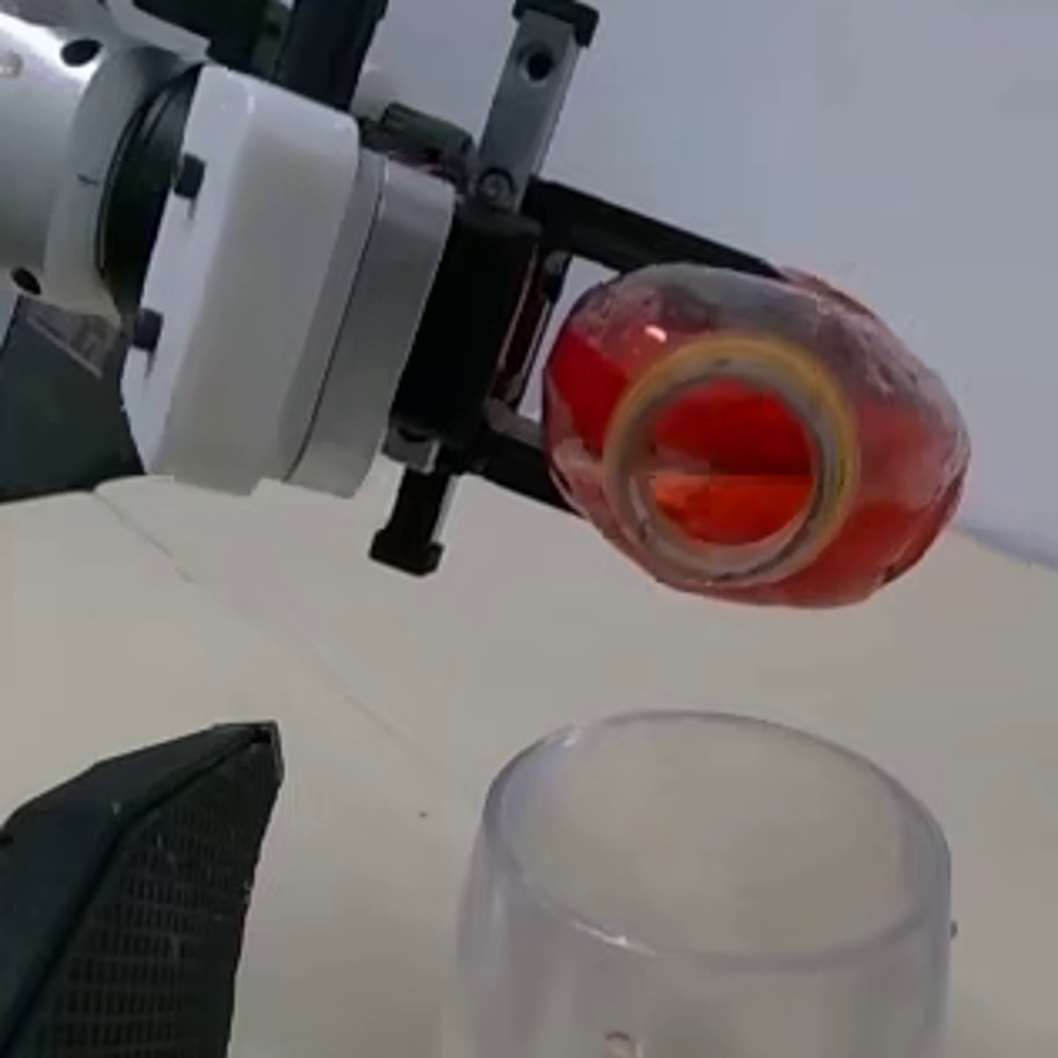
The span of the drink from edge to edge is 6.3 cm.
